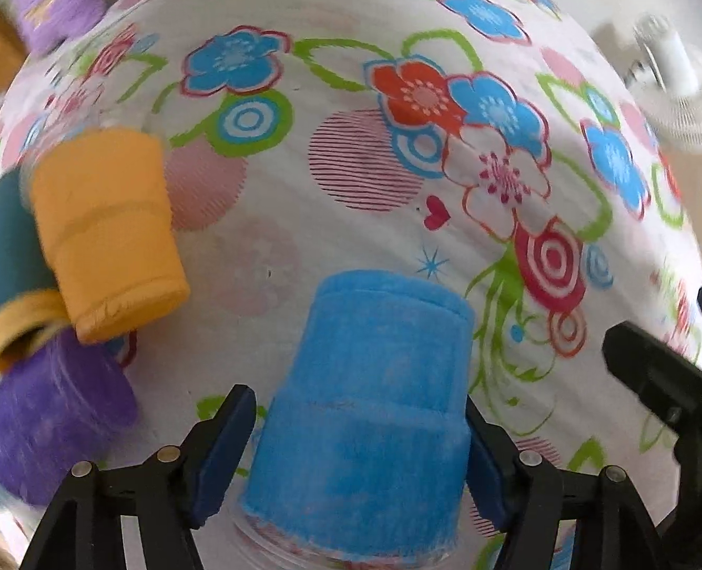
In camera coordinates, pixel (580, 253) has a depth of 0.155 metres.
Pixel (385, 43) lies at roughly 0.175 metres from the camera.
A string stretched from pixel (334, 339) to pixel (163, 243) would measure 0.078 metres.
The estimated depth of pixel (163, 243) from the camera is 0.108 metres.
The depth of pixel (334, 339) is 0.080 metres.
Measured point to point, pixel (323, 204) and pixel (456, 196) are 0.067 metres apart.
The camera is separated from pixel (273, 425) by 0.075 metres.
